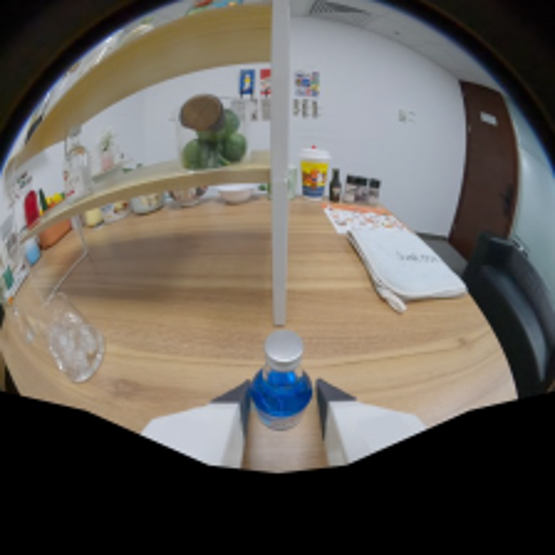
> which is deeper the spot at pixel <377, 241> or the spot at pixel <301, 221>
the spot at pixel <301, 221>
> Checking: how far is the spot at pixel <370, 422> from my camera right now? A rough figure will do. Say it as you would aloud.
seven centimetres
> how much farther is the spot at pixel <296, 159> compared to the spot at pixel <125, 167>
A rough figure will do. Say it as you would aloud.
fifty-one centimetres
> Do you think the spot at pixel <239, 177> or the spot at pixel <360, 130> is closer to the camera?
the spot at pixel <239, 177>
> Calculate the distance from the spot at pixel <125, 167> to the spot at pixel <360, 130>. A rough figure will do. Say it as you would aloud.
two hundred four centimetres
